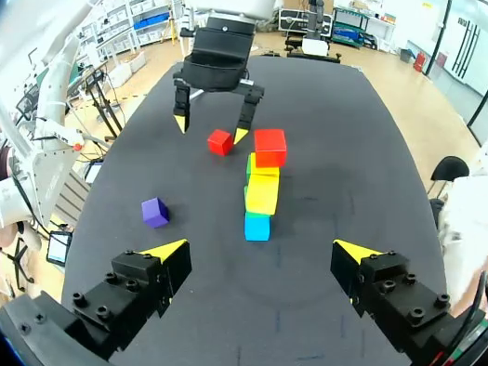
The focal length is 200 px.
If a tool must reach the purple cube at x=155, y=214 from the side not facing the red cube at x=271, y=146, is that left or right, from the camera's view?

left

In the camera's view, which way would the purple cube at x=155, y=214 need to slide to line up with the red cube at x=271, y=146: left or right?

right

